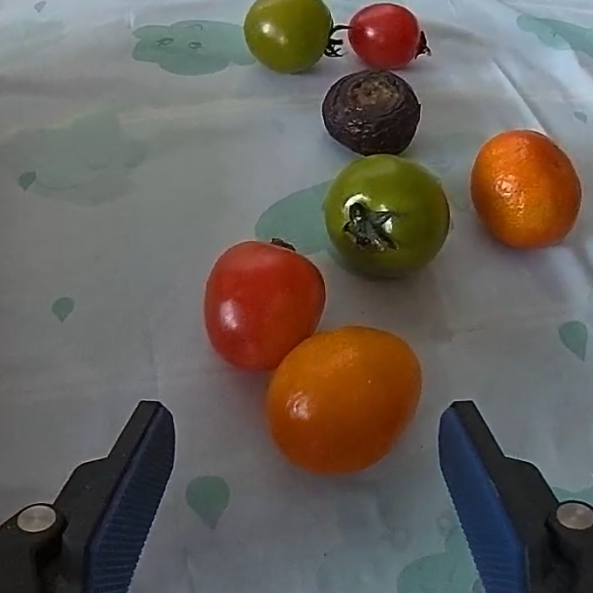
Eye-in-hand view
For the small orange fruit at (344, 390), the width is 32 mm.
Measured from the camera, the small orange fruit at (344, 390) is 117 mm away.
